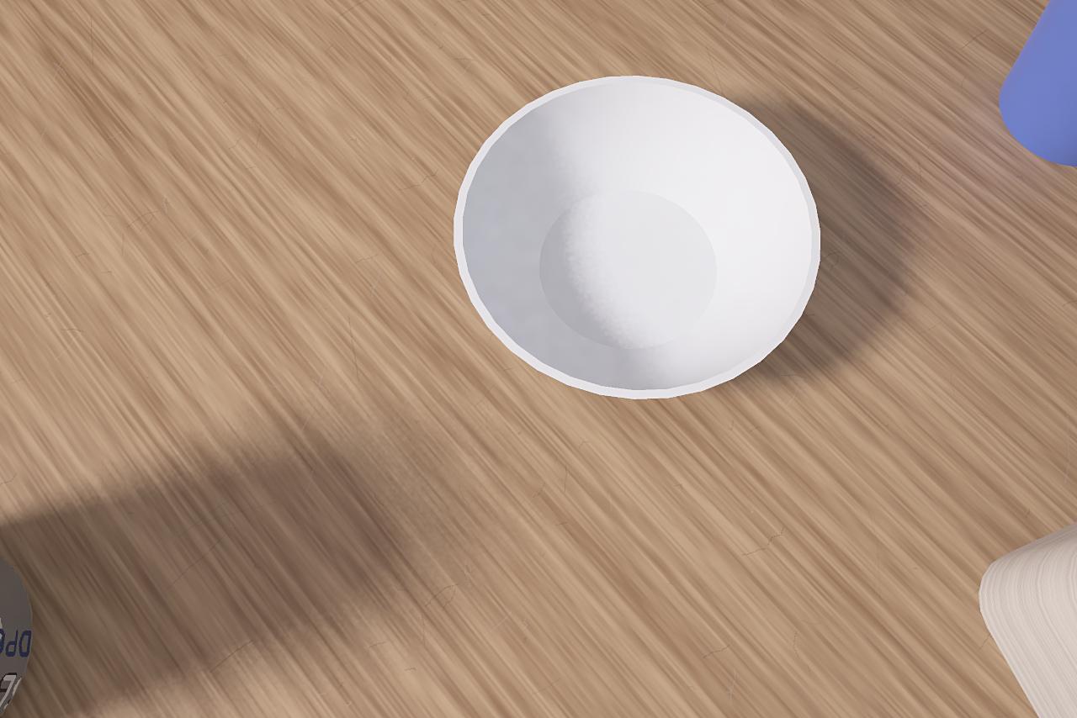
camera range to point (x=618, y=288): 31.5 centimeters.
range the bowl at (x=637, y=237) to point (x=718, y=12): 12.1 centimeters.
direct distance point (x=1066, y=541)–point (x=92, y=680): 30.7 centimeters.
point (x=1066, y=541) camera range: 24.7 centimeters.
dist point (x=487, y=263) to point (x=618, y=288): 5.2 centimeters.
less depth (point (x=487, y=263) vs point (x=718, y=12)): Point (x=487, y=263).
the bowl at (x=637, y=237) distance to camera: 32.3 centimeters.
